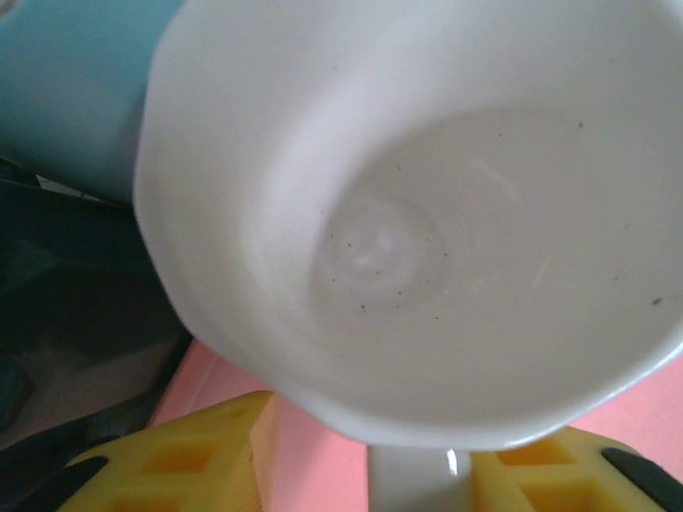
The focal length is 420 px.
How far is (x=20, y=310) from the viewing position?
0.09 metres

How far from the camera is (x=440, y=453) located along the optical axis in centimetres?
6.2

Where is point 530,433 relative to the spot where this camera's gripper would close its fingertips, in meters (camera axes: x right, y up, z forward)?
(0.025, 0.009, -0.035)

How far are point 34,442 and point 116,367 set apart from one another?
0.106 feet

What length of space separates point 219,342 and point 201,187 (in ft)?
0.09

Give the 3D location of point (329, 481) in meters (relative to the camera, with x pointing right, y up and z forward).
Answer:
(-0.006, -0.089, 0.163)

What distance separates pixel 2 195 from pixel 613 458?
0.13 m

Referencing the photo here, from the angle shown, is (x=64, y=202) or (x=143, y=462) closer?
(x=143, y=462)

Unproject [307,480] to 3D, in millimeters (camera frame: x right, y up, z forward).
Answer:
(-15, -89, 164)

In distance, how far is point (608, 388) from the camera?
0.06m

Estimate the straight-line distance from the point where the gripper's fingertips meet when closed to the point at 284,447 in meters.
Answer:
0.09

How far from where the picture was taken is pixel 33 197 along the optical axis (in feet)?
0.35

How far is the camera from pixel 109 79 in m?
0.10

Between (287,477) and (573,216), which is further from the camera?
(287,477)

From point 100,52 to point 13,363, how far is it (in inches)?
2.72

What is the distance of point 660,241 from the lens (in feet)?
0.22

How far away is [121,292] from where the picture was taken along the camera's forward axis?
12.0 cm

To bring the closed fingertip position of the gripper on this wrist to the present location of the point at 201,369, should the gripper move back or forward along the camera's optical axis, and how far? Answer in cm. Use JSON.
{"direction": "forward", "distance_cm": 7.2}

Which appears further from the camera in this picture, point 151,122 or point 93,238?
point 93,238

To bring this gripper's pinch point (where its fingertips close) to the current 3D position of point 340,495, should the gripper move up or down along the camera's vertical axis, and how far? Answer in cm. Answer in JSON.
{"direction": "down", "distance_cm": 6.0}

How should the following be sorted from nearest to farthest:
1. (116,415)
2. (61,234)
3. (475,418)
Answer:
(475,418)
(61,234)
(116,415)

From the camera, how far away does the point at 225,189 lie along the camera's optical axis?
0.08 m

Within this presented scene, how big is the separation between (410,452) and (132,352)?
0.323 ft

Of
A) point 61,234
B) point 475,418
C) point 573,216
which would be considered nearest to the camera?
point 475,418

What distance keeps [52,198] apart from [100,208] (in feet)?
0.06

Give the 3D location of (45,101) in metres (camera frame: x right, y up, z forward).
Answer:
(-0.066, 0.034, 0.091)

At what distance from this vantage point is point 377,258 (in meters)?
0.13
